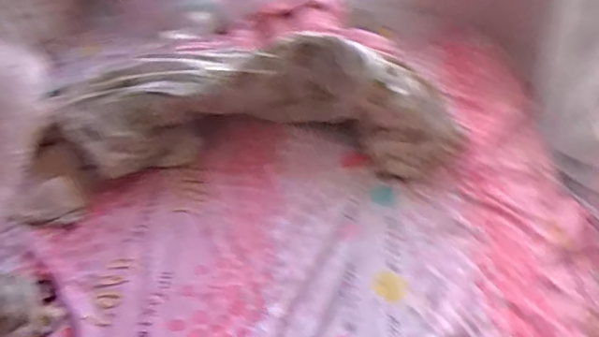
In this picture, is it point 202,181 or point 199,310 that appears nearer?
point 199,310

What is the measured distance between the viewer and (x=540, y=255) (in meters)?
1.414

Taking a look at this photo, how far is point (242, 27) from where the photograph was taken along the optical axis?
218.1cm

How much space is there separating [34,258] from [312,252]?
0.630 meters

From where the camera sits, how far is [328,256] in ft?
4.546

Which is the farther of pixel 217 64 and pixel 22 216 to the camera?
pixel 217 64

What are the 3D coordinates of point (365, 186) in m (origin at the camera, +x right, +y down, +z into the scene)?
(0.178, 0.049, 1.592)

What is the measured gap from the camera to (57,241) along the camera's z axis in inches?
55.23

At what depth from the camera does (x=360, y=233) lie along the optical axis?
1462 millimetres

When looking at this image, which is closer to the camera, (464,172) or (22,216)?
(22,216)

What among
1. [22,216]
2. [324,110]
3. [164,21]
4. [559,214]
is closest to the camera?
[22,216]

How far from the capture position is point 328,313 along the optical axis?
124.8cm

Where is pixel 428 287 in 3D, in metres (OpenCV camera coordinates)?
(0.287, 0.266, 1.315)

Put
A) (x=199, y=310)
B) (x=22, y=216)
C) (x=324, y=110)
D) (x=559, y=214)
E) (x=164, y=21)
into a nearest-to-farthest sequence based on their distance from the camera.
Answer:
(x=199, y=310), (x=22, y=216), (x=559, y=214), (x=324, y=110), (x=164, y=21)

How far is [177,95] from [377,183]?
601 mm

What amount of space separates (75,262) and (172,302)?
10.10 inches

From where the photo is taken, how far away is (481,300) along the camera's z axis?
129.9cm

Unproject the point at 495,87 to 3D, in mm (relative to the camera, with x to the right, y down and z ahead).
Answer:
(690, -285, 2074)

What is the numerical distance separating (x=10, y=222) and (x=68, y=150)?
0.818 ft

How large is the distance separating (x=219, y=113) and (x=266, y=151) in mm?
177

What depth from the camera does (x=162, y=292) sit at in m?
1.292

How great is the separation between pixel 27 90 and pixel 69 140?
0.165 meters

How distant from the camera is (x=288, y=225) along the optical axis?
1.474 m
